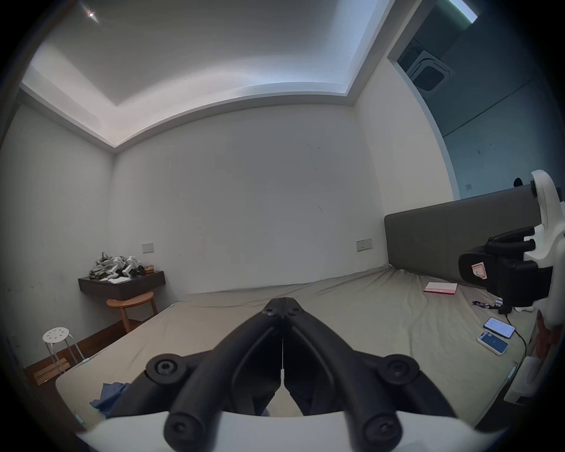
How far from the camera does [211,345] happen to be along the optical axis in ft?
1.952

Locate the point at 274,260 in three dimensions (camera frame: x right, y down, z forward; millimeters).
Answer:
(-70, 294, 1435)

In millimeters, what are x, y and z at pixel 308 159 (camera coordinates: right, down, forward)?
(243, -643, 1497)

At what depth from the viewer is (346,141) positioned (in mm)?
1524

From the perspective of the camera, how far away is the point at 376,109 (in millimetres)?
1206

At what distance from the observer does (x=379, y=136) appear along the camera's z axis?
130.3 cm

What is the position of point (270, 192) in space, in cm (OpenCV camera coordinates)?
(-10.8, -30.9, 146.7)

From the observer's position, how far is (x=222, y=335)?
69.5 cm

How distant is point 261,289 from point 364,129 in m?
1.960

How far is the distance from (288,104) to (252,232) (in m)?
1.438

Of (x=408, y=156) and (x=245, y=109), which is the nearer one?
(x=408, y=156)

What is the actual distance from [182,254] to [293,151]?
1.446 meters

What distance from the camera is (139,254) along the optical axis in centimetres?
138.1

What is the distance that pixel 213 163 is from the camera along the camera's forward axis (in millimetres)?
1458

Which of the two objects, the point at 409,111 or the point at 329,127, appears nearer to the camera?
the point at 409,111

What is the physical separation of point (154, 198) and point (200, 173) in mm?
594

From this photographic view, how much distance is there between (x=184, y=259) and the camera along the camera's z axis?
1403mm

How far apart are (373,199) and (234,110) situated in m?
1.732

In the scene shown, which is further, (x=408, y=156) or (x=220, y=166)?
(x=220, y=166)

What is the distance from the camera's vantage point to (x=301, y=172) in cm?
148.7

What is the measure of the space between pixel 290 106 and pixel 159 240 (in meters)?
1.980
